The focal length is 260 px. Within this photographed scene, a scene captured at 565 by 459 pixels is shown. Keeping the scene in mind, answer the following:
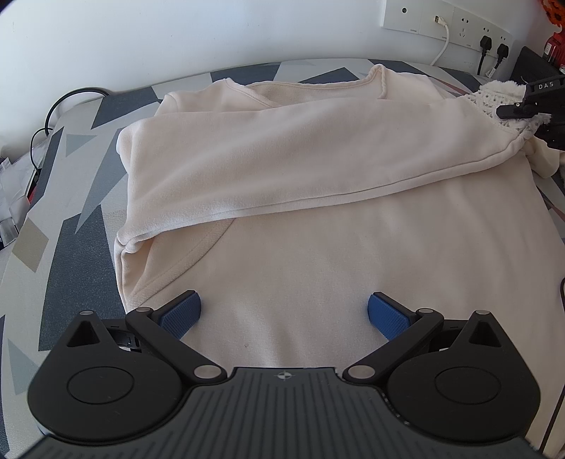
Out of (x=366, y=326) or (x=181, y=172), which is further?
(x=181, y=172)

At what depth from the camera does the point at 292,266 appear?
162 millimetres

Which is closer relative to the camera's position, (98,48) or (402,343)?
(402,343)

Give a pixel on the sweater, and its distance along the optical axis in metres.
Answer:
[318,265], 0.162 metres

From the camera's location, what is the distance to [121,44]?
0.841 ft

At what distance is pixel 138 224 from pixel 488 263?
9.94 inches

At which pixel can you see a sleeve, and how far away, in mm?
(300, 158), 193 mm

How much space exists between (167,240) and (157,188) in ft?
0.122

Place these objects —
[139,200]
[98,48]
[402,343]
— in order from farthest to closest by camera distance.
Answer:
1. [98,48]
2. [139,200]
3. [402,343]

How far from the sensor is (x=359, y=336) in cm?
13.7

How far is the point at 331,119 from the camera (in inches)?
8.28

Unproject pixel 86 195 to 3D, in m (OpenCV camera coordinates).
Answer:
(-0.204, -0.038, 0.213)

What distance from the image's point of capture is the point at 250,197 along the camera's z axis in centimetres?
17.1

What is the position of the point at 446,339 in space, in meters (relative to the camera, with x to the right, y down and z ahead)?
(0.061, 0.040, 0.079)

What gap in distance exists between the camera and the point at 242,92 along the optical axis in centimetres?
24.4

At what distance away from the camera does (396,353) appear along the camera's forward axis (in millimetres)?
68

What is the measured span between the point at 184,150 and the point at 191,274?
0.100 meters

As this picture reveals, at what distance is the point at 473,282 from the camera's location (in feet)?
0.493

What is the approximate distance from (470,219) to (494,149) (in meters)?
0.105
